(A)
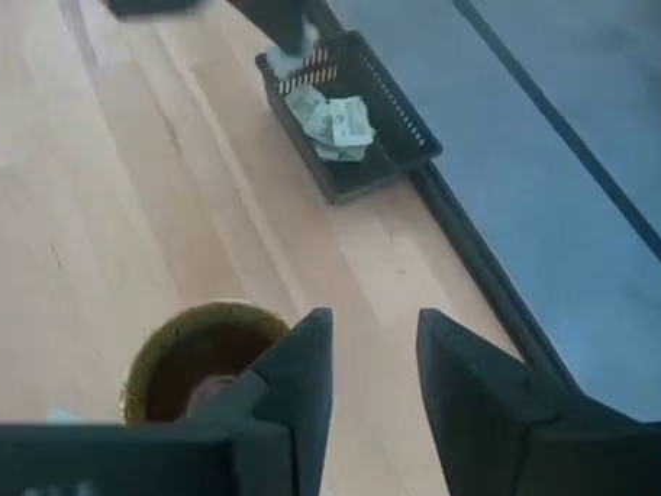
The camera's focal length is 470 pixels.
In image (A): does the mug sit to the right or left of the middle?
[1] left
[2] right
1
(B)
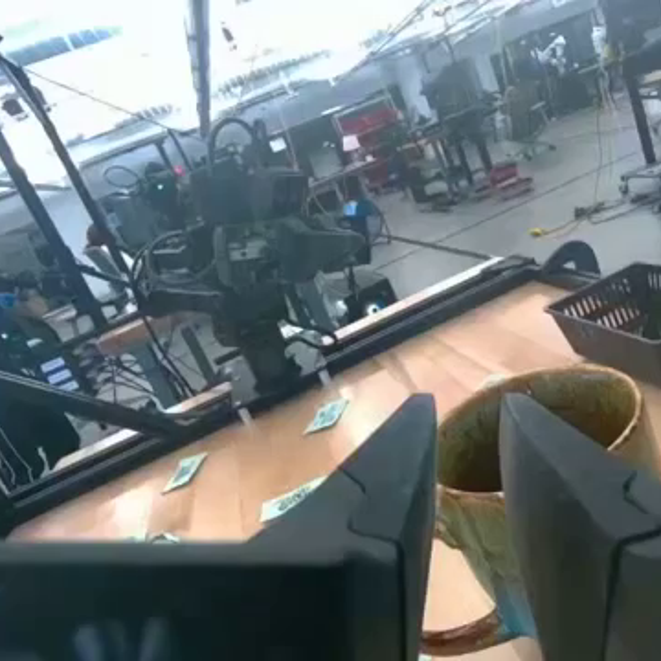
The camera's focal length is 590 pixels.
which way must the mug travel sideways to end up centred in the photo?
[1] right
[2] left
2
